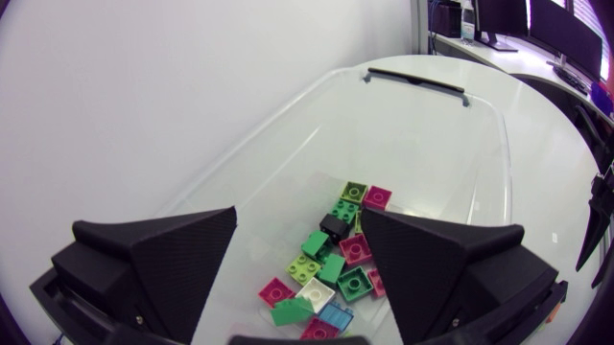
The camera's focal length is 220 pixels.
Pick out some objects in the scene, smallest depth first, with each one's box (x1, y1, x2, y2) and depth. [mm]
1. red toy brick: [299, 317, 340, 340], 170 mm
2. blue toy brick: [318, 302, 354, 332], 176 mm
3. red toy brick: [367, 269, 386, 297], 192 mm
4. green toy brick: [337, 266, 373, 302], 203 mm
5. clear plastic bin: [158, 68, 511, 344], 207 mm
6. red toy brick: [258, 277, 295, 308], 211 mm
7. green toy brick: [318, 254, 345, 288], 212 mm
8. lime green toy brick: [286, 254, 321, 286], 227 mm
9. red toy brick: [339, 234, 372, 265], 235 mm
10. green toy brick: [301, 230, 332, 264], 235 mm
11. lime green toy brick: [330, 199, 359, 224], 275 mm
12. red toy brick: [363, 186, 391, 210], 277 mm
13. green toy brick: [341, 182, 368, 205], 297 mm

